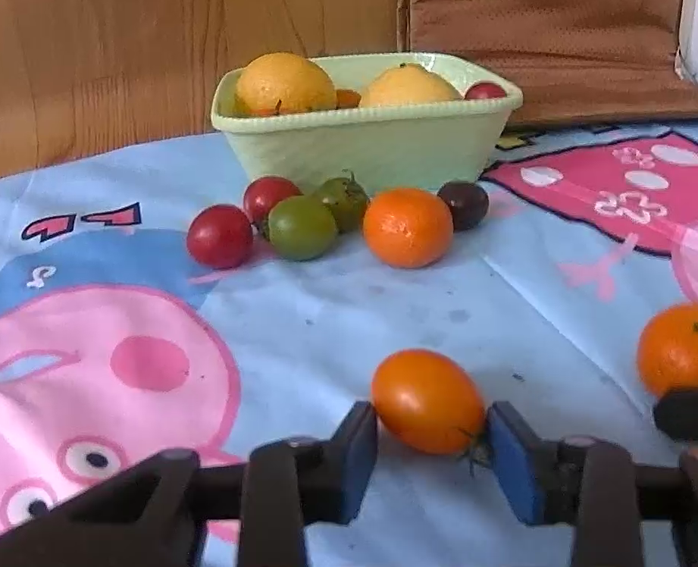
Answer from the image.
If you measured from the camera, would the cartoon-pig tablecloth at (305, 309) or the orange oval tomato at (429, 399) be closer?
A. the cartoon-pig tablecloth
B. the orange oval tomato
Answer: B.
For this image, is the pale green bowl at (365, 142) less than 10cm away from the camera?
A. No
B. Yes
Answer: A.
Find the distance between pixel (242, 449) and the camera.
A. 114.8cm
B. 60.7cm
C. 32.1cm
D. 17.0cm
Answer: D.
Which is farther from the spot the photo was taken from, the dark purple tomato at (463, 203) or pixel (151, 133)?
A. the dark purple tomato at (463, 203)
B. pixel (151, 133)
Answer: B.
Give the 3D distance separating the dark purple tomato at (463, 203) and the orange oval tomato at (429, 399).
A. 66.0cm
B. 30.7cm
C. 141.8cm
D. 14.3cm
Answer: D.
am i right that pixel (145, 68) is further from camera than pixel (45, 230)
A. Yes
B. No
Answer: A.
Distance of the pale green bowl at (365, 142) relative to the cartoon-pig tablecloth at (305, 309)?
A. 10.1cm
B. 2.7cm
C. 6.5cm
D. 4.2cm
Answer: A.
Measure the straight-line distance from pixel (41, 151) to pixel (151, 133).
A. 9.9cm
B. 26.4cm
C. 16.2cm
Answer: A.
